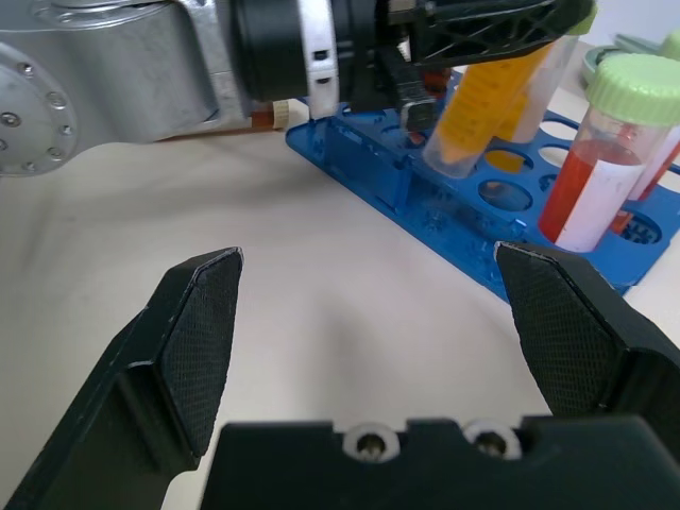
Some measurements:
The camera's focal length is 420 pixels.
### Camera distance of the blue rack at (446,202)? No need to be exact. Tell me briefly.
Approximately 23 cm.

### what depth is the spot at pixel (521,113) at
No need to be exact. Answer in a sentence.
That's 24 cm.

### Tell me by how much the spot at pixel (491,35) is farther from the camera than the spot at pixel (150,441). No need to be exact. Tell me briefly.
Looks like 9 cm.

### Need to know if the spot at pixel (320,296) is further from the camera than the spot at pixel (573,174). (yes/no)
Yes

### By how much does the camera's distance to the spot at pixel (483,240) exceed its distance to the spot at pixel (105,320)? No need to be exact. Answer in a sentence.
The spot at pixel (483,240) is farther by 3 cm.

